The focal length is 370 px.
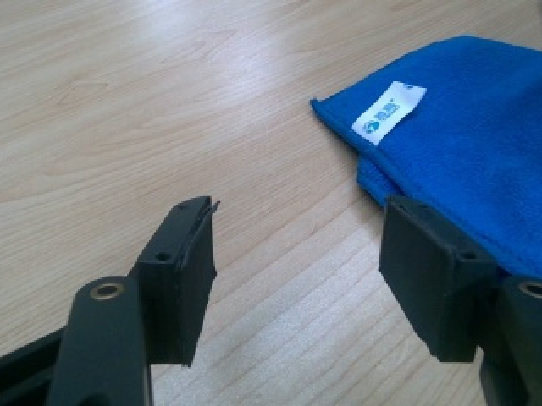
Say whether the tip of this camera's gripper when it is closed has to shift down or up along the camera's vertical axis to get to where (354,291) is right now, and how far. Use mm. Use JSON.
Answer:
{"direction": "down", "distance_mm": 28}

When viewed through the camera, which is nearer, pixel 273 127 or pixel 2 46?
pixel 273 127

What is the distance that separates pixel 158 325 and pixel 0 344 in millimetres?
105

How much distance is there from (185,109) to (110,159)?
0.172 feet

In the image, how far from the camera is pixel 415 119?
0.600 feet

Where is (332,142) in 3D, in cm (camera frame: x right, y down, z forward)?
(3.3, -3.2, 19.8)

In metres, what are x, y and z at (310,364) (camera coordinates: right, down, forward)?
(0.014, 0.059, 0.133)

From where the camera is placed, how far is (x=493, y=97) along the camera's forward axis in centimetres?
17.7

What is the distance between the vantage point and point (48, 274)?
0.153 m

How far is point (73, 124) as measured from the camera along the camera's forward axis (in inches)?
8.18

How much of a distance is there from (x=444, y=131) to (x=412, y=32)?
0.402 feet

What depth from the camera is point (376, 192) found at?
0.547ft

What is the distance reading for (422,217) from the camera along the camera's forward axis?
8.0 cm

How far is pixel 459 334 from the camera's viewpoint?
0.066 meters

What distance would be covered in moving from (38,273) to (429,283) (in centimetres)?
15.5

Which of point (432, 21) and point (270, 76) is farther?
point (432, 21)

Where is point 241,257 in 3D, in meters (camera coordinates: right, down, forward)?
(-0.013, 0.024, 0.158)

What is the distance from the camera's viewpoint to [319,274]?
0.154 metres

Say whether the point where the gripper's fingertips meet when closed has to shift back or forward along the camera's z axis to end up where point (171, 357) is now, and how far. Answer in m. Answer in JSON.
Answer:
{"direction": "back", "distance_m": 0.038}

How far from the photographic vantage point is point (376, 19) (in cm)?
27.1

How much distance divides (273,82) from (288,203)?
0.307ft

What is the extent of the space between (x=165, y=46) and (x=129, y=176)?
118 millimetres

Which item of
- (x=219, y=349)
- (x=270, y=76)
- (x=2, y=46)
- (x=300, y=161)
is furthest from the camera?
(x=2, y=46)

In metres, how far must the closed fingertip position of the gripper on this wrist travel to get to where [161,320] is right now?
0.051

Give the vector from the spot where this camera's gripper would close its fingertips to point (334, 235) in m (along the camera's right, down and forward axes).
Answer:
(0.022, 0.007, 0.051)

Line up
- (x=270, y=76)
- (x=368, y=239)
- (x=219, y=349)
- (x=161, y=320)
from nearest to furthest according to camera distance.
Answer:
(x=161, y=320), (x=219, y=349), (x=368, y=239), (x=270, y=76)

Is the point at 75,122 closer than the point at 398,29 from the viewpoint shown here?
Yes
